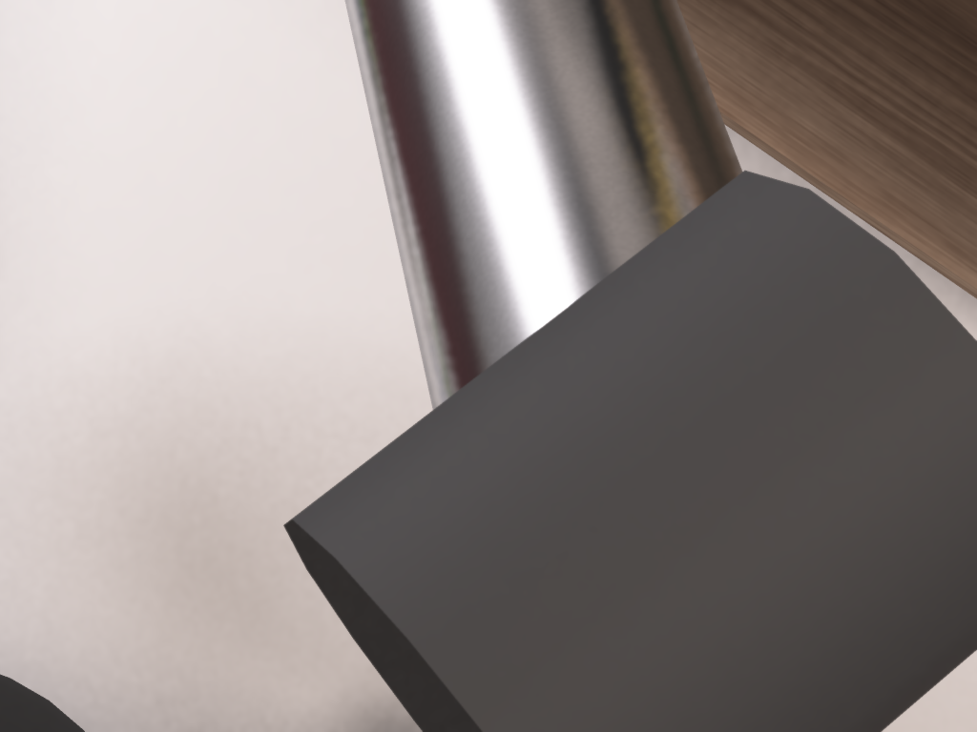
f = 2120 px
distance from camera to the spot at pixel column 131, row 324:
762 mm
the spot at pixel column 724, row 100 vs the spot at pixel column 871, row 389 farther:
the spot at pixel column 724, row 100
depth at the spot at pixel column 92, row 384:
755 mm
